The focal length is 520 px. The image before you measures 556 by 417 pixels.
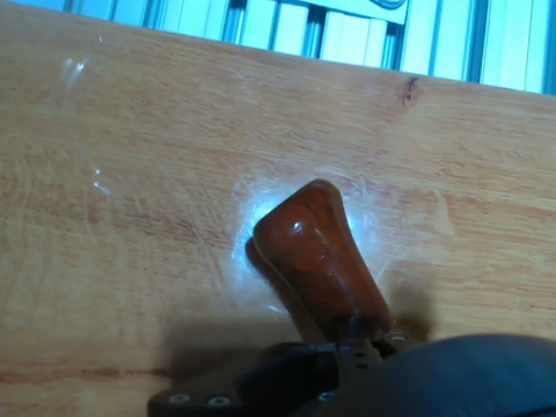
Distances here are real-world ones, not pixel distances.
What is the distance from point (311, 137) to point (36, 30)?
0.161 m

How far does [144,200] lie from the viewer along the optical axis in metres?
0.276

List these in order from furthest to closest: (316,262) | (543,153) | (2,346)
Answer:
(543,153)
(2,346)
(316,262)

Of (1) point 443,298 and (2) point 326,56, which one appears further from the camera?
(2) point 326,56

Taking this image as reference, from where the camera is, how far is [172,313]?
0.267 metres

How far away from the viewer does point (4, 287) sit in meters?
0.266

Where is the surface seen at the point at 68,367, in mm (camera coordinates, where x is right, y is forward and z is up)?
(-105, 261, -80)

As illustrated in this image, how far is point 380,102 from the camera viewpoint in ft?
0.949

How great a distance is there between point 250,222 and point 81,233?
88 millimetres

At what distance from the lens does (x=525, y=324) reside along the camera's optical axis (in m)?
0.274

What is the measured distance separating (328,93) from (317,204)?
0.098 meters

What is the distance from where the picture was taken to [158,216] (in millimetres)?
275

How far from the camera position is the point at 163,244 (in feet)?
0.894

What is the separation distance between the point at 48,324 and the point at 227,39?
0.590 feet

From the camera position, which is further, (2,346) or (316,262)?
(2,346)

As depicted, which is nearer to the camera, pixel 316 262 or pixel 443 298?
pixel 316 262

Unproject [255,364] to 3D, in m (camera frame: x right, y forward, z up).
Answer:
(-0.005, 0.127, -0.038)

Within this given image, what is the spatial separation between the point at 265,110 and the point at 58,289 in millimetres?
143

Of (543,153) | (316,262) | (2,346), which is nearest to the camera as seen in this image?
(316,262)

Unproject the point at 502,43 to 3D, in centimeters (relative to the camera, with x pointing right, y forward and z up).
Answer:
(12.7, 30.1, 9.3)

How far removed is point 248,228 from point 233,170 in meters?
0.032

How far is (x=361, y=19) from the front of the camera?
0.983 feet

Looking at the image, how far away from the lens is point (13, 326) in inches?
10.36
